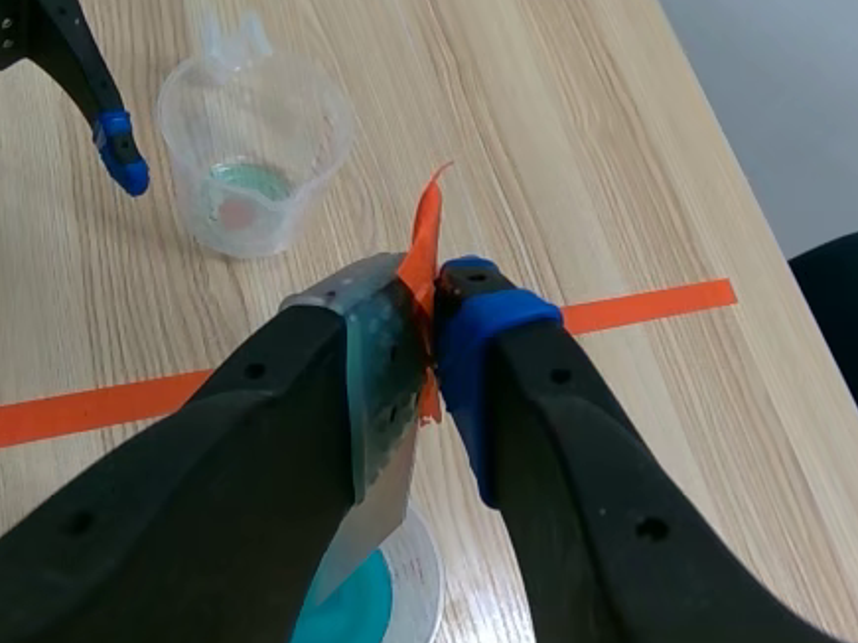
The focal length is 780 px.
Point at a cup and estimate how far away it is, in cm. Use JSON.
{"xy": [253, 121], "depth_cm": 48.1}
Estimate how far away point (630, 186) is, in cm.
57.2
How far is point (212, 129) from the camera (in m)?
0.467
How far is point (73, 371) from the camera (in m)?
0.381
